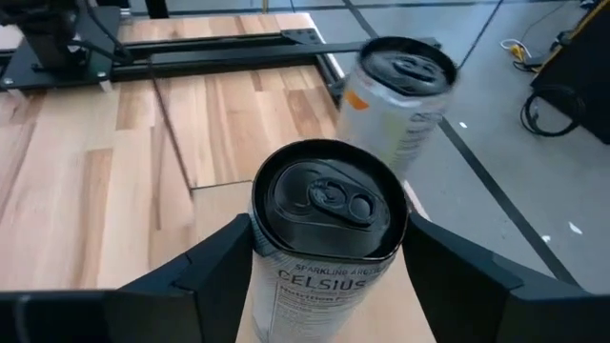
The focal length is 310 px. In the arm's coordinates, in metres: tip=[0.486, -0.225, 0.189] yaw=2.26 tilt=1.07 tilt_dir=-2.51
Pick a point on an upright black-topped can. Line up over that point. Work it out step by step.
Upright black-topped can: at (328, 206)
Going straight down, the gripper lands at: (333, 226)
Offset right in the image ≈ -0.003 m
Offset up in the image ≈ 0.003 m
Image right, in the arm's axes = (cos(yaw), sin(yaw)) = (cos(2.26), sin(2.26)) = (-0.636, 0.772)
Image up, in the arm's axes = (-sin(yaw), cos(yaw)) = (-0.772, -0.636)
Move = offset right × image right + offset up × image up = -0.003 × (-0.636, 0.772) + 0.003 × (-0.772, -0.636) = (0.000, -0.004) m
Target = tip + move = (0.486, -0.225) + (0.000, -0.004) = (0.486, -0.229) m
Distance to move = √(0.000² + (-0.004)²) = 0.004 m
Already lined up (within 0.02 m)? 0.004 < 0.02, so yes
